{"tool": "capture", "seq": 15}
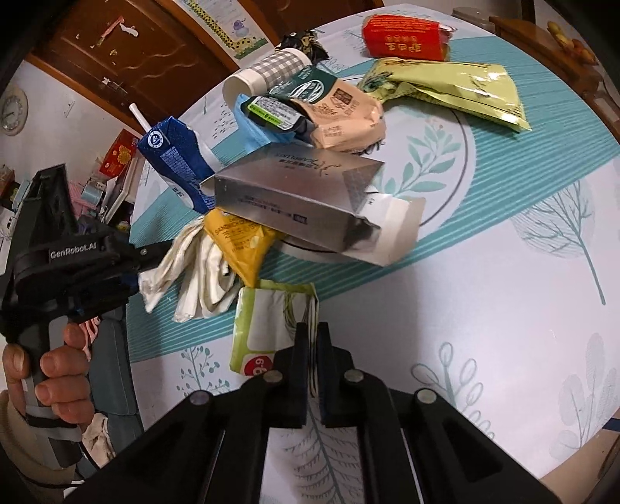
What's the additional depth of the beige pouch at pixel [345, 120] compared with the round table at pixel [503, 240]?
27 millimetres.
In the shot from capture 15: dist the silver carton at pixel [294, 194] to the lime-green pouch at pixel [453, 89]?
139 millimetres.
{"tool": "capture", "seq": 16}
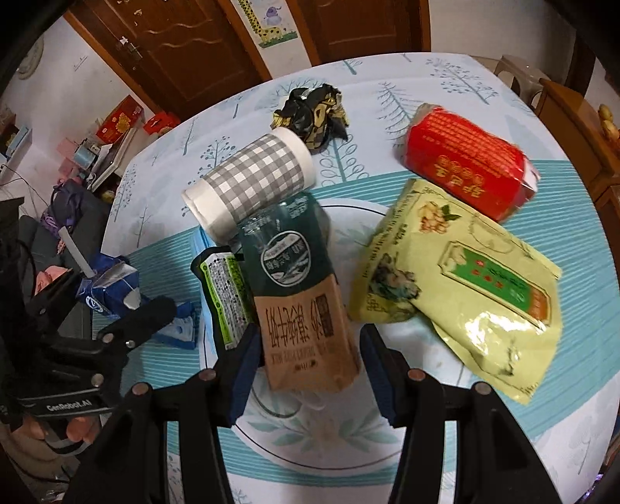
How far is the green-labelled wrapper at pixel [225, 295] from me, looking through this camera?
128 millimetres.
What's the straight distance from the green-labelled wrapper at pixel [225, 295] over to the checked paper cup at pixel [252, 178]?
71 millimetres.
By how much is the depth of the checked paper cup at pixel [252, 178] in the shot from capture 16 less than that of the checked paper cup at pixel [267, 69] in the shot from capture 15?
25 millimetres.
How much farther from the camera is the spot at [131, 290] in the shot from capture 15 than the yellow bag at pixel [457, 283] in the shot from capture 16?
69 millimetres.
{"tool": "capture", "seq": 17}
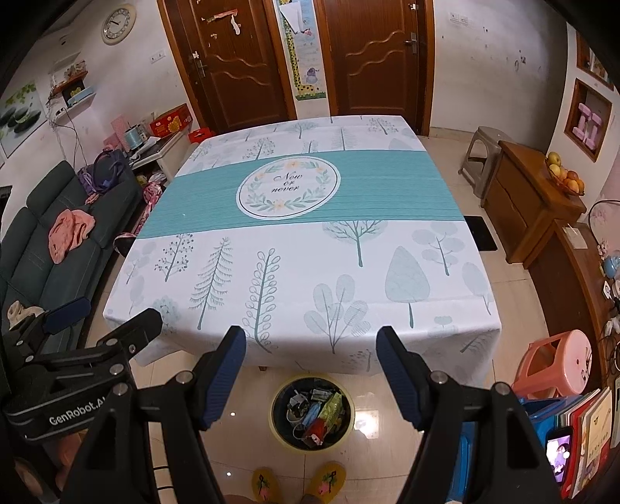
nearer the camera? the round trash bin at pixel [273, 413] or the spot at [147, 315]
The spot at [147, 315].
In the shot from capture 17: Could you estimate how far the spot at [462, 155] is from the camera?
1576 millimetres.
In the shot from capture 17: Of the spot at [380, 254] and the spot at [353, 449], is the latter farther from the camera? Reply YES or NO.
YES.
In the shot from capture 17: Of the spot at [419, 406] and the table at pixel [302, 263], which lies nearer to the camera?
The spot at [419, 406].
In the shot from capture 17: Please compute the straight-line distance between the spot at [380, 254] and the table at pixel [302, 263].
107 millimetres.
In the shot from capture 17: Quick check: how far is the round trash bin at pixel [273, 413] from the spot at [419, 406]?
644 millimetres.
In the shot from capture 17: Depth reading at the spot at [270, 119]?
1951 millimetres.
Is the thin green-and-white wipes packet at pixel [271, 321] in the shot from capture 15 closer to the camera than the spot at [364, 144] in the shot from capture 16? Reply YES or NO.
YES.
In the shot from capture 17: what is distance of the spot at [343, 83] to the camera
1608 millimetres.
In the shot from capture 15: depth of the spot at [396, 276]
130 millimetres.
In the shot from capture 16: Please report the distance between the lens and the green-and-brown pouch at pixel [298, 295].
128 millimetres.
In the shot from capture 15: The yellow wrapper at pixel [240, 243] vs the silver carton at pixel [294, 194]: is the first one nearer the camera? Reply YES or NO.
NO.
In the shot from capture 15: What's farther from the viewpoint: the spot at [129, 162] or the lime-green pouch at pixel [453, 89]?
The spot at [129, 162].
